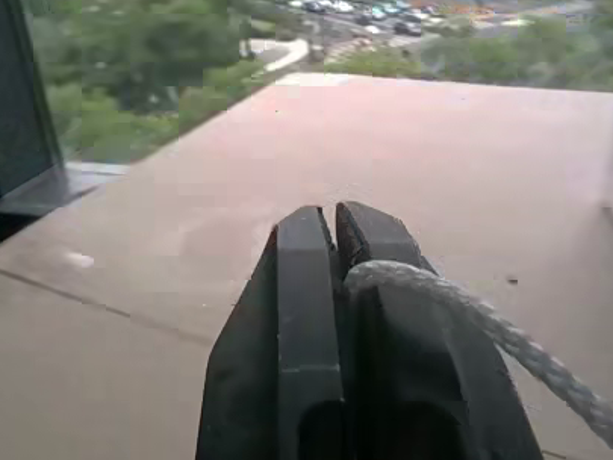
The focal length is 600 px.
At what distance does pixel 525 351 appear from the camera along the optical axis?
0.230 feet

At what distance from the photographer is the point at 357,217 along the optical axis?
90 millimetres

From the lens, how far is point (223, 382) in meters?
0.065

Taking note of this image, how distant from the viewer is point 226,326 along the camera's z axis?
0.237ft

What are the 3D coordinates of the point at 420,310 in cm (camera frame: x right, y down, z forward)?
(1.3, 0.9, 6.9)

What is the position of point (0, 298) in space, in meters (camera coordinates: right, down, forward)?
(-0.216, 0.049, 0.416)

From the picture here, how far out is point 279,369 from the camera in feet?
0.207

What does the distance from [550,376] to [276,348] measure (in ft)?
0.101

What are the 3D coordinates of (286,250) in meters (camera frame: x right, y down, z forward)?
(-0.003, 0.003, 0.079)

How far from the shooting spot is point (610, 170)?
45.5 cm

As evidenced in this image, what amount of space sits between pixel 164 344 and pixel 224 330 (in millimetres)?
303

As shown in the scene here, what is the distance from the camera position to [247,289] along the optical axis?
0.076 meters

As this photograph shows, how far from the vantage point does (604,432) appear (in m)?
0.068

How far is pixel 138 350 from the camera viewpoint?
0.356 metres
